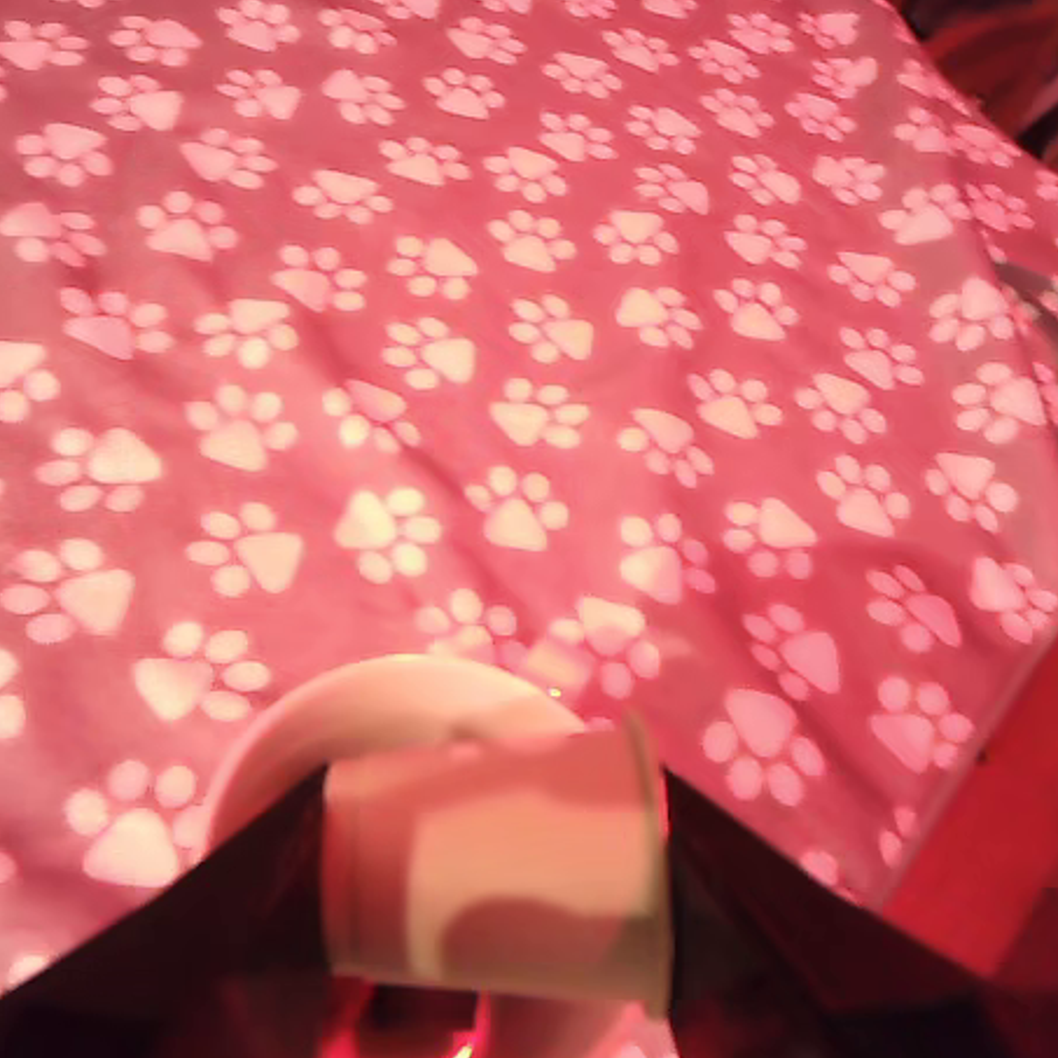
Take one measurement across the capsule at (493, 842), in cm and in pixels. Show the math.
Physical size ≈ 2.6 cm
Endpoints: (490, 743), (498, 993)
Size in pixels = √((498 − 490)² + (993 − 743)²) = 250 px
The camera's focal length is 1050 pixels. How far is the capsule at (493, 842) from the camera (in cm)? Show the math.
Depth = focal length × physical size / size in pixels = 1050 × 2.6 / 250 = 10.9 cm
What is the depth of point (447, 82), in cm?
44.4
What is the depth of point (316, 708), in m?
0.199
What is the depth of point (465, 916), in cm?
11.0
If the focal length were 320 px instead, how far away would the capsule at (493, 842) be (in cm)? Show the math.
Depth = focal length × physical size / size in pixels = 320 × 2.6 / 250 = 3.3 cm
